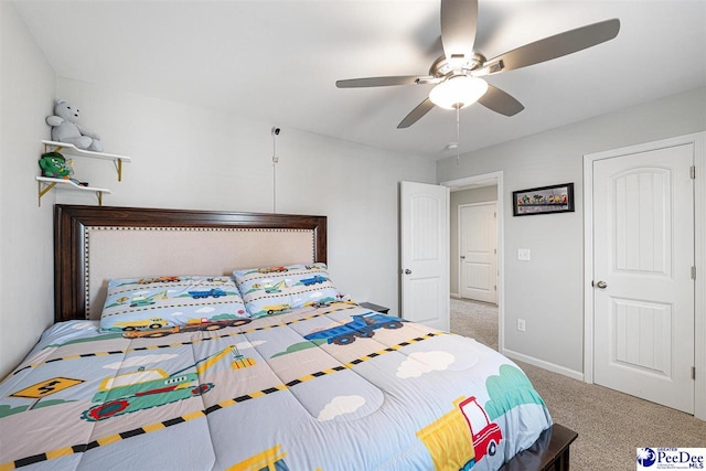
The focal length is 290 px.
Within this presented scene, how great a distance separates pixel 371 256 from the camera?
11.2ft

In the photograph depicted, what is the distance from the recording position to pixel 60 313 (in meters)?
1.89

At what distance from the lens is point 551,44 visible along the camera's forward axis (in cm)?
122

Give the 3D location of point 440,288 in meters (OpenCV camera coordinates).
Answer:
(1.15, 0.69, 3.80)

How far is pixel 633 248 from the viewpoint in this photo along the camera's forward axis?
2.40m

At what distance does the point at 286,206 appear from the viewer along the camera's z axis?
284 centimetres

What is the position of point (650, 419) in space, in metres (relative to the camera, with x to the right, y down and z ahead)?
(2.14, 1.33, 2.09)

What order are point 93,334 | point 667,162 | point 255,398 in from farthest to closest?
point 667,162 → point 93,334 → point 255,398

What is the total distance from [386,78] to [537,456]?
6.06 ft

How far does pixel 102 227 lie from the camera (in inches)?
80.0

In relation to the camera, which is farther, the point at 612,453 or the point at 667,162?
the point at 667,162

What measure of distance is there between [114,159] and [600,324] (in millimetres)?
4188

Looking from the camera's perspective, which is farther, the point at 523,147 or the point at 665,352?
the point at 523,147

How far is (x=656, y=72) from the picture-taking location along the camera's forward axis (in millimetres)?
1890

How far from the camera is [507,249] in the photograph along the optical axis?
3.24 metres

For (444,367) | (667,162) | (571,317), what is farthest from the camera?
(571,317)

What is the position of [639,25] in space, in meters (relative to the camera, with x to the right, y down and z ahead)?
(1.46, -1.07, 1.48)

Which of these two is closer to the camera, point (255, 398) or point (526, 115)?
point (255, 398)

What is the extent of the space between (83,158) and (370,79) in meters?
2.06

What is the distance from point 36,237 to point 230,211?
1.16m

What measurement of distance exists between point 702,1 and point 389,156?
99.7 inches

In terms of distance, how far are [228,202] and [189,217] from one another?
352mm

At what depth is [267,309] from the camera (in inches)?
82.3
